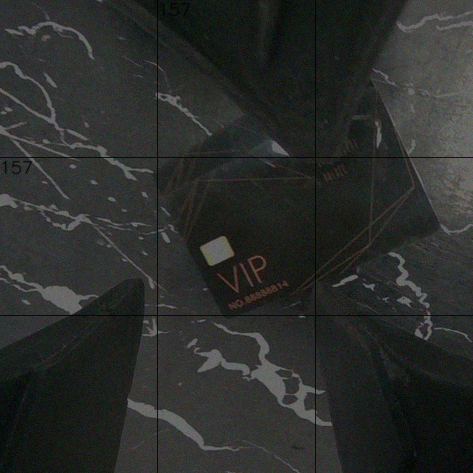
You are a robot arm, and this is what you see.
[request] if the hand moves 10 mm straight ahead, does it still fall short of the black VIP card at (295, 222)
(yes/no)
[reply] yes
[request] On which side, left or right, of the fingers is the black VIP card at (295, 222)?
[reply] right
